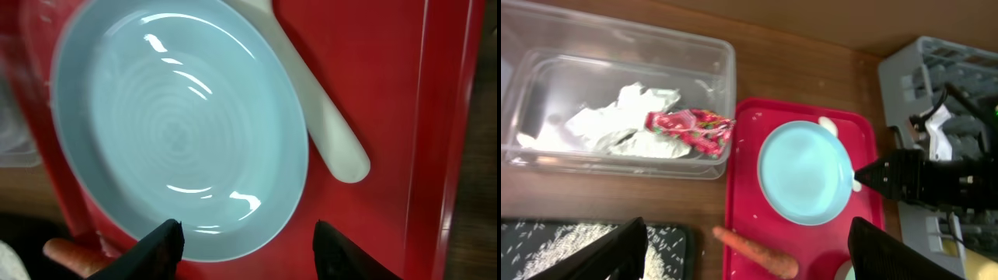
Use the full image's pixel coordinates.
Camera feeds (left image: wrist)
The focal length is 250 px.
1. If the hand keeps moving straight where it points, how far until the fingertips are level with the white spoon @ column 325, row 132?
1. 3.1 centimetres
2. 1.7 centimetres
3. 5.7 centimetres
3.
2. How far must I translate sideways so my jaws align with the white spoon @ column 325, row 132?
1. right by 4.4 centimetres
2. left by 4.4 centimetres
1.
